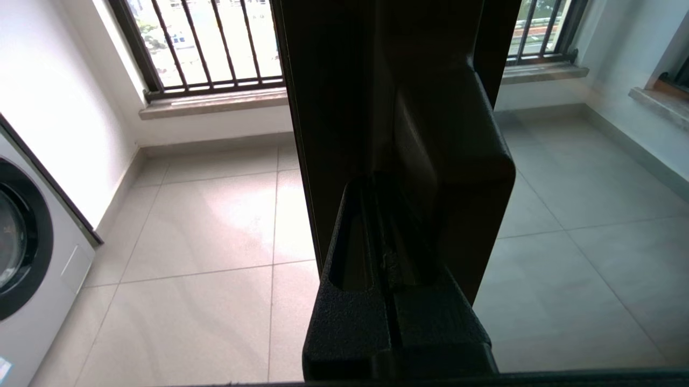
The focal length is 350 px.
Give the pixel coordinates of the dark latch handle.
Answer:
[458, 140]

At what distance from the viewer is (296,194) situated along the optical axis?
172.5 cm
